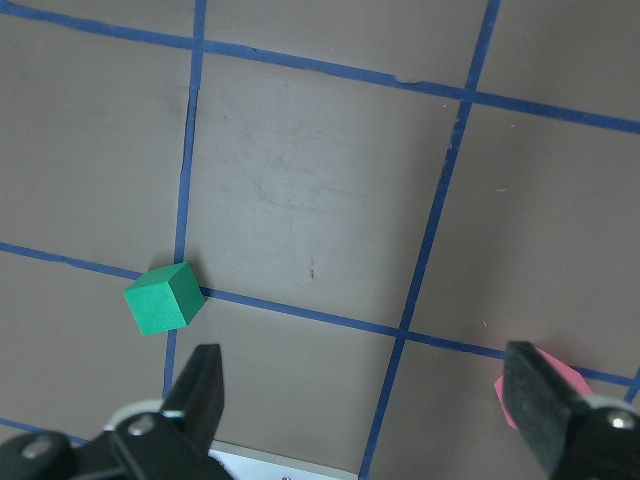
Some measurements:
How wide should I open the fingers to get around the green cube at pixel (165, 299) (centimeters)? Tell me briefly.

The green cube at pixel (165, 299) has a width of 6.8cm.

